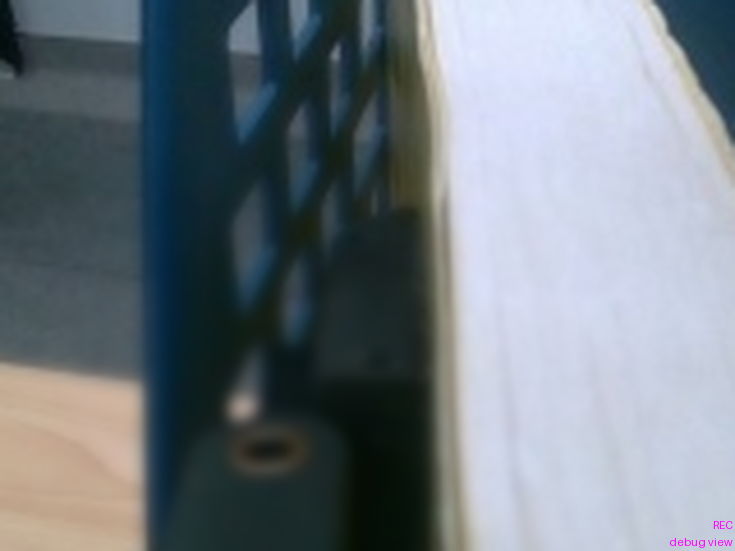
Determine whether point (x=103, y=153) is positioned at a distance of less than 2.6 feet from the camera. no
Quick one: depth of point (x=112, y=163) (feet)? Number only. 5.5
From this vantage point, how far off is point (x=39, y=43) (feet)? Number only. 6.2
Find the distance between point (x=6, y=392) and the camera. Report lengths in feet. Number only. 1.2
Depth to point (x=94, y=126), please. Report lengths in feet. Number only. 5.8
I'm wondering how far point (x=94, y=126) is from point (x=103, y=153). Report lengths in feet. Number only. 0.3
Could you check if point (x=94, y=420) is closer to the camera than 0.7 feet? no
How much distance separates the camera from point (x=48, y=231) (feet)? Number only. 5.1
